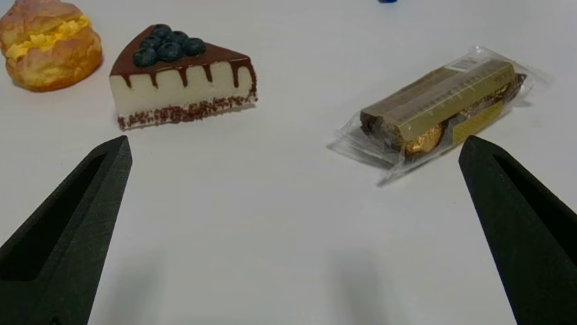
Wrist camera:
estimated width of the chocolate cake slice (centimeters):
7
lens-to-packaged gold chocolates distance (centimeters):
24
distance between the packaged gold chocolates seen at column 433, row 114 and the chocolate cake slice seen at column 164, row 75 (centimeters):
17
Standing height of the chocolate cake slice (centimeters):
5
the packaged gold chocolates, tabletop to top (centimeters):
4
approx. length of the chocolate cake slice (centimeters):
9
